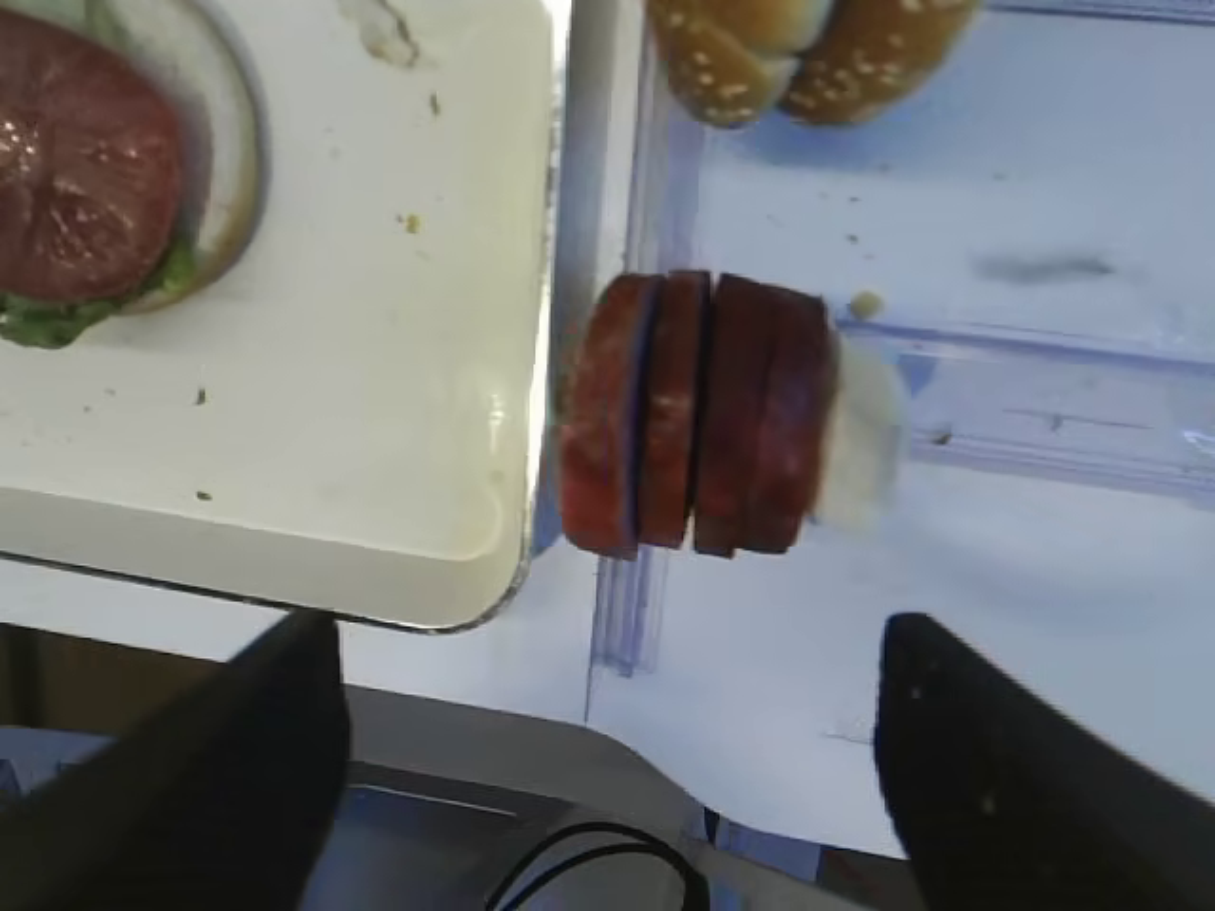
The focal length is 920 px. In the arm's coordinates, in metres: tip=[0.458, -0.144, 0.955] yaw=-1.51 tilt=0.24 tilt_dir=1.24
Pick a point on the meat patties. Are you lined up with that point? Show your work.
Meat patties: at (671, 416)
Going straight down, the gripper lands at: (686, 490)
Error right in the image ≈ -0.004 m
Error up in the image ≈ 0.016 m
Image right, in the arm's axes = (cos(yaw), sin(yaw)) = (cos(-1.51), sin(-1.51)) = (0.061, -0.998)
Image up, in the arm's axes = (-sin(yaw), cos(yaw)) = (0.998, 0.061)
Move = error right × image right + error up × image up = -0.004 × (0.061, -0.998) + 0.016 × (0.998, 0.061) = (0.016, 0.005) m
Target = tip + move = (0.458, -0.144) + (0.016, 0.005) = (0.474, -0.139) m
Distance to move = √(0.016² + 0.005²) = 0.017 m
Lined up (within 0.02 m)? 0.017 < 0.02, so yes
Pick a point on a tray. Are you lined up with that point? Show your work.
Tray: at (344, 551)
Going straight down, the gripper lands at: (686, 490)
Error right in the image ≈ -0.106 m
Error up in the image ≈ -0.047 m
Image right, in the arm's axes = (cos(yaw), sin(yaw)) = (cos(-1.51), sin(-1.51)) = (0.061, -0.998)
Image up, in the arm's axes = (-sin(yaw), cos(yaw)) = (0.998, 0.061)
Move = error right × image right + error up × image up = -0.106 × (0.061, -0.998) + (-0.047) × (0.998, 0.061) = (-0.053, 0.103) m
Target = tip + move = (0.458, -0.144) + (-0.053, 0.103) = (0.405, -0.041) m
Distance to move = √((-0.053)² + 0.103²) = 0.116 m
Lined up (within 0.02 m)? 0.116 ≥ 0.02, so no
